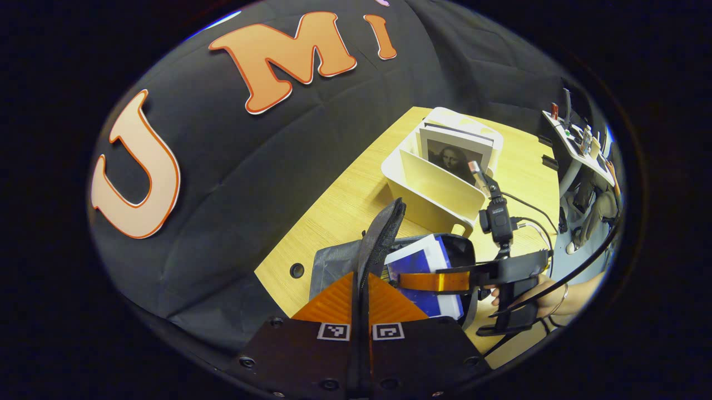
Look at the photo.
* **pixel (322, 165) distance from viewpoint:** 22.7 inches.
* **pixel (204, 185) distance from viewpoint:** 11.3 inches.
* **pixel (377, 92) distance from viewpoint:** 22.9 inches.
* **pixel (351, 194) distance from viewpoint:** 24.4 inches.
* **pixel (348, 121) distance from viewpoint:** 21.9 inches.
* **pixel (484, 108) distance from viewpoint:** 33.8 inches.
* **pixel (339, 331) camera distance:** 2.4 inches.
* **d(pixel (204, 185), pixel (322, 165)):** 14.9 inches.
